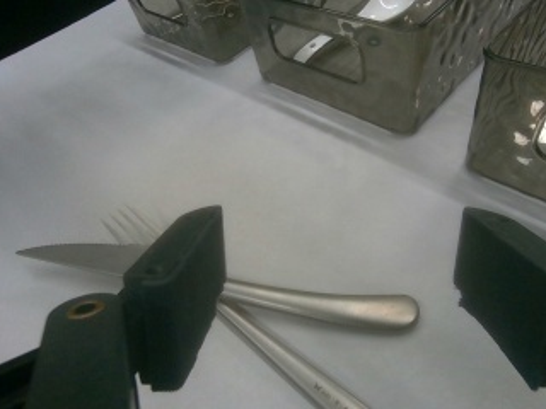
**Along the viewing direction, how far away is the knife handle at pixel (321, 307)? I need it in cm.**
About 17.9 centimetres.

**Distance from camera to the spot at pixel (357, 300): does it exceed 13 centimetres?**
Yes.

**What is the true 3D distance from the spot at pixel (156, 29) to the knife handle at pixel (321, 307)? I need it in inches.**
About 13.9 inches.

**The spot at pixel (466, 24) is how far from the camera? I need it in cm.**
About 22.2 centimetres.

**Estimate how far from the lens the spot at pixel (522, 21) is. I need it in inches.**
About 6.9 inches.

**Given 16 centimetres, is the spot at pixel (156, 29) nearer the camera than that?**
No.

